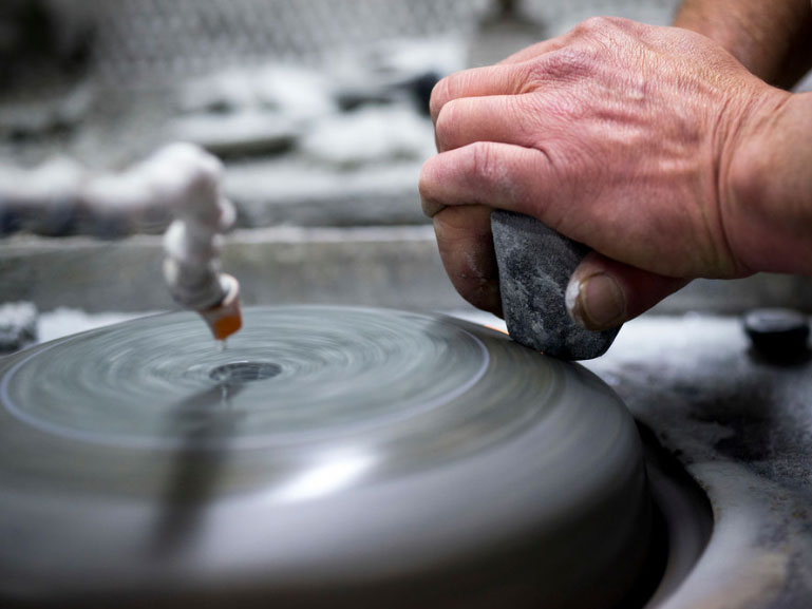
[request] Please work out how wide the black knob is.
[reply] 2.7 cm.
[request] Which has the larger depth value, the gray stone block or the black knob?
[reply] The black knob.
